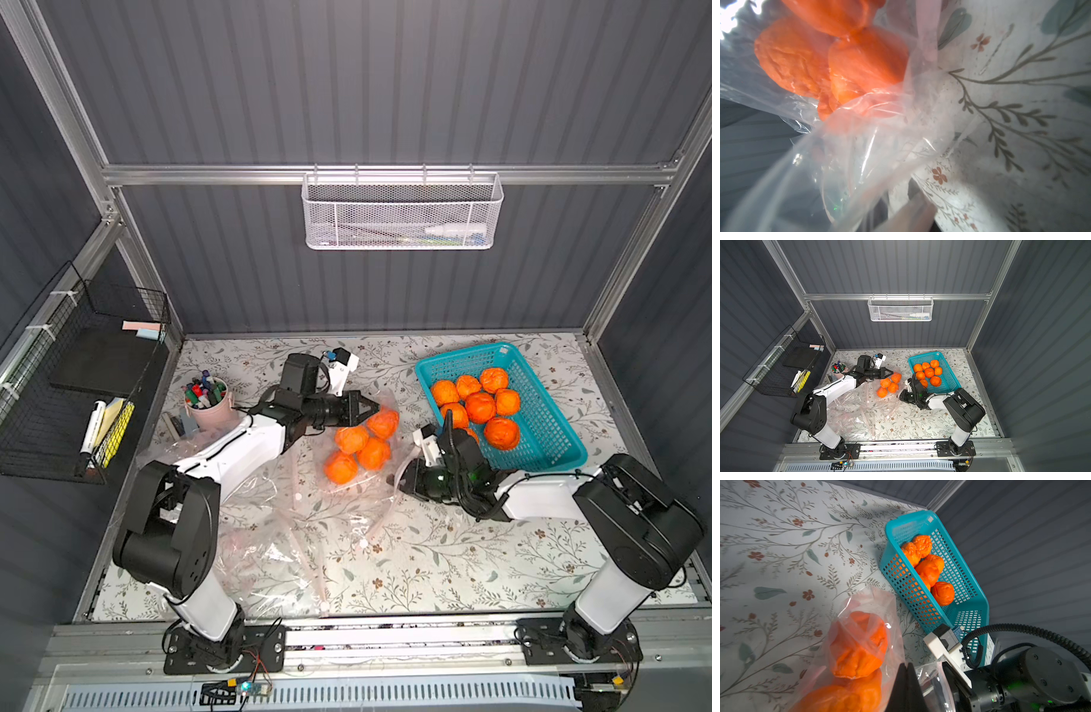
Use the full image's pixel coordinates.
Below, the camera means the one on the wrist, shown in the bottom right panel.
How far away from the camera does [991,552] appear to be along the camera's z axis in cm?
59.1

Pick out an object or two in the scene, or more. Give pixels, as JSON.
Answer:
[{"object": "orange", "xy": [858, 651]}]

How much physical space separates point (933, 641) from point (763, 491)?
1.205 feet

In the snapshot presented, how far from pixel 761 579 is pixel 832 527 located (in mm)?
159

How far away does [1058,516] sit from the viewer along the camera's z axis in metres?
0.45

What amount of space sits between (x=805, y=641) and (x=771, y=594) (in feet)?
0.26

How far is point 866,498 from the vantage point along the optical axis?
381 mm

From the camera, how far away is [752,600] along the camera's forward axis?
0.563ft

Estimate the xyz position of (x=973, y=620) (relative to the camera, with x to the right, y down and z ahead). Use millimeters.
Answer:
(214, 73, 412)

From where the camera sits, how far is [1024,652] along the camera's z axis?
17.7cm

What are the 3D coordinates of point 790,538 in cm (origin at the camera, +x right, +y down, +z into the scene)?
(-19.7, -9.2, 22.2)

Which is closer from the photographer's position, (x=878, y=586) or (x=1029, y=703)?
(x=1029, y=703)

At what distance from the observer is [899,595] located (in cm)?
33.3

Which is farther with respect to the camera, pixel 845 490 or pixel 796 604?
pixel 845 490

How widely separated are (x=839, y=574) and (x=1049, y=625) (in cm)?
79.4

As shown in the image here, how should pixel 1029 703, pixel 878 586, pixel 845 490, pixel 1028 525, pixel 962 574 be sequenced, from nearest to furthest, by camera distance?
pixel 1029 703, pixel 878 586, pixel 845 490, pixel 962 574, pixel 1028 525

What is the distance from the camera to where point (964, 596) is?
0.47m

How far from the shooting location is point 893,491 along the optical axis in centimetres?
49.3
